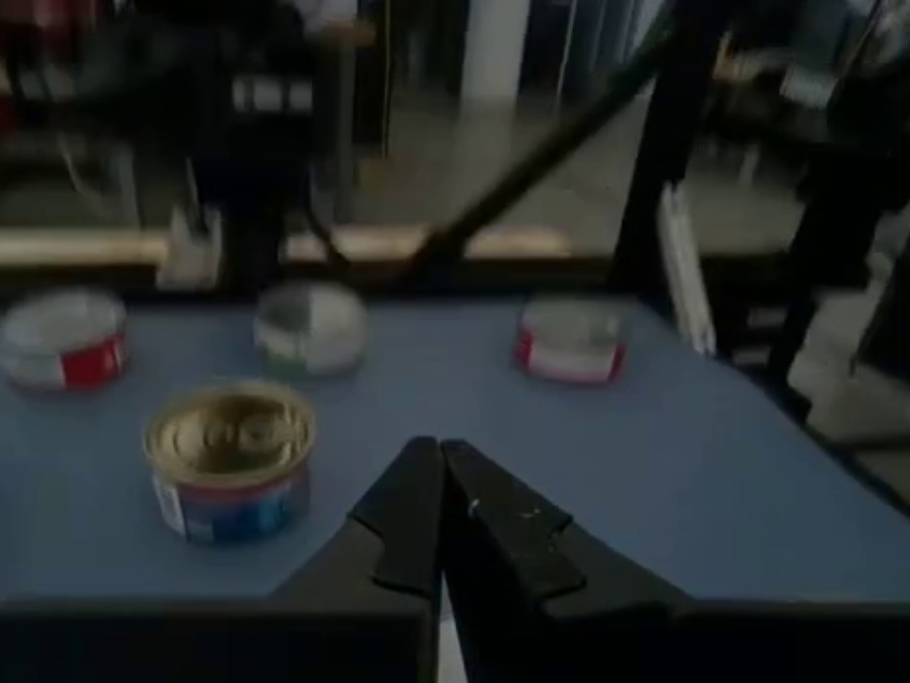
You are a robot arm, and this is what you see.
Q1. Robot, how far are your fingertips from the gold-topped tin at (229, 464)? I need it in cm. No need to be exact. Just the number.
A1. 22

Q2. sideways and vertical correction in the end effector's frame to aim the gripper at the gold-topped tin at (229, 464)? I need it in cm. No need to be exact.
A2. left: 9, then down: 10

